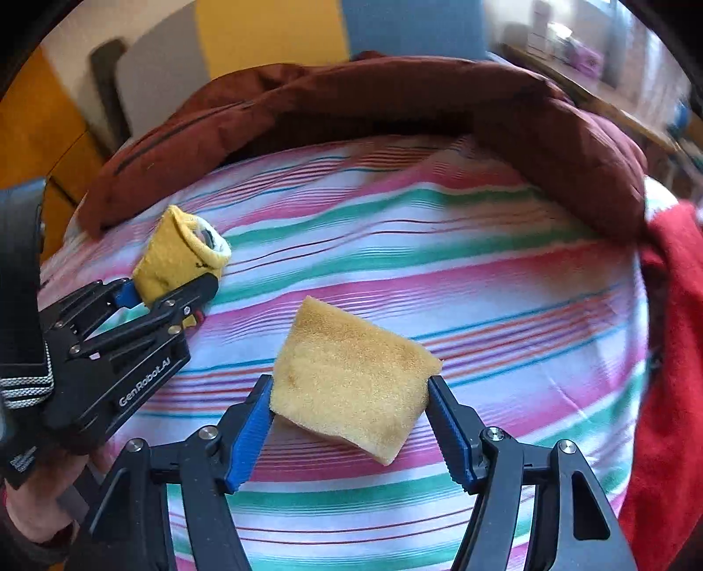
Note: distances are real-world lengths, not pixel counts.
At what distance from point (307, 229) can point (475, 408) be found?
0.509ft

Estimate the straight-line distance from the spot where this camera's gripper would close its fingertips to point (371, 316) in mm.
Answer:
41

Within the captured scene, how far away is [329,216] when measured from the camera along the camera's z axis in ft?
0.603

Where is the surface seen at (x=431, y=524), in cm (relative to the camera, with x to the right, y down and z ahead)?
(4.2, 11.2, 10.2)

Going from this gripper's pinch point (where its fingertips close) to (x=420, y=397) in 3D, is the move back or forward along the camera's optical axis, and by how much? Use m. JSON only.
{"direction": "back", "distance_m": 0.025}

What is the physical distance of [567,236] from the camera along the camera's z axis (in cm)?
15.4

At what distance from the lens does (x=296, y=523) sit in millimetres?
109

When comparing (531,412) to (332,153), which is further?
(332,153)

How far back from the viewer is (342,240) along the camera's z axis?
0.171 meters

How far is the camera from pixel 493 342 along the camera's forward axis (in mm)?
138

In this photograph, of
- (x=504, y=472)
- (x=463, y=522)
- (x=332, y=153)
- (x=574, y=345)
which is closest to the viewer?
(x=504, y=472)

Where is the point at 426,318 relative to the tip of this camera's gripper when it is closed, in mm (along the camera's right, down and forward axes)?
(42, -31, 19)

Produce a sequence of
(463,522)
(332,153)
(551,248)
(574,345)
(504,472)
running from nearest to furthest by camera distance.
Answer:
(504,472) → (463,522) → (574,345) → (551,248) → (332,153)

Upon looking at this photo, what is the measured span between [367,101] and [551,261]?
191 millimetres

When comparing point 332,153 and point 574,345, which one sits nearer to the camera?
point 574,345

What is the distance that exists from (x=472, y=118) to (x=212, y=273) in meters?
0.241

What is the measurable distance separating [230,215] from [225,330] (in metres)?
0.104

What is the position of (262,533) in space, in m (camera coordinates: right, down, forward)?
(-0.050, 0.127, 0.107)

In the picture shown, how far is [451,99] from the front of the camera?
0.500 ft

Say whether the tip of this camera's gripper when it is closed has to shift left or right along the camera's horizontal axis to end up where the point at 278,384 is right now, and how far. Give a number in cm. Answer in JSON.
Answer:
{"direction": "left", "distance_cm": 3.1}

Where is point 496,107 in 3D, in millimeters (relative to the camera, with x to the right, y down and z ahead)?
(114, -157, 144)

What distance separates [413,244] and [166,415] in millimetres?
200

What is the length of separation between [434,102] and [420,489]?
0.263 m

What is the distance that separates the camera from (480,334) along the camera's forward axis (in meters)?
0.141

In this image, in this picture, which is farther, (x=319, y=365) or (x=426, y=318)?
(x=426, y=318)

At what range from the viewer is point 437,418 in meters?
0.092

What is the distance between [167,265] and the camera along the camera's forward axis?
0.432 ft
